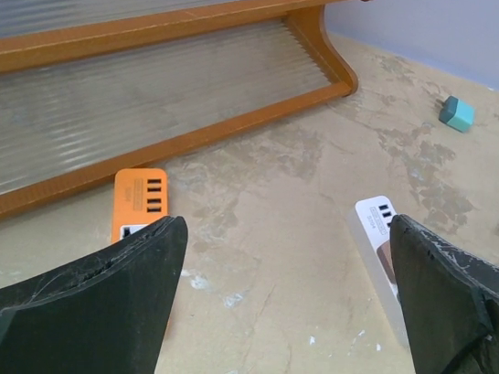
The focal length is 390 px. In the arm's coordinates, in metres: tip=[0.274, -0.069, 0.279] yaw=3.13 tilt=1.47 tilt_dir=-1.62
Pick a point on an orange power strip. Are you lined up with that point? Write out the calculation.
Orange power strip: pixel (141, 207)
Going straight down, the gripper lands at: (209, 351)
Error right in the picture ~ -0.083 m
Error up in the picture ~ 0.116 m
Picture right, in the arm's axes = (cos(yaw), sin(yaw)) = (cos(3.13), sin(3.13)) = (-1.000, 0.012)
Picture up, in the arm's axes = (-sin(yaw), cos(yaw)) = (-0.012, -1.000)
Move = error right * picture right + error up * picture up = -0.083 * (-1.000, 0.012) + 0.116 * (-0.012, -1.000) = (0.082, -0.117) m
Target = tip + move = (0.274, -0.069) + (0.082, -0.117) = (0.356, -0.186) m
Distance to move = sqrt(0.082**2 + (-0.117)**2) = 0.143 m
Lined up (within 0.02 m)? 0.143 >= 0.02, so no
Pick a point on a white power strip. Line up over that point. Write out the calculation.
White power strip: pixel (370, 218)
Going straight down, the gripper lands at: (209, 351)
Error right in the picture ~ 0.156 m
Error up in the picture ~ 0.139 m
Picture right, in the arm's axes = (cos(yaw), sin(yaw)) = (cos(3.13), sin(3.13)) = (-1.000, 0.012)
Picture up, in the arm's axes = (-sin(yaw), cos(yaw)) = (-0.012, -1.000)
Move = error right * picture right + error up * picture up = 0.156 * (-1.000, 0.012) + 0.139 * (-0.012, -1.000) = (-0.158, -0.137) m
Target = tip + move = (0.274, -0.069) + (-0.158, -0.137) = (0.116, -0.206) m
Distance to move = sqrt((-0.158)**2 + (-0.137)**2) = 0.209 m
Lined up before moving (within 0.02 m)? 0.209 >= 0.02, so no
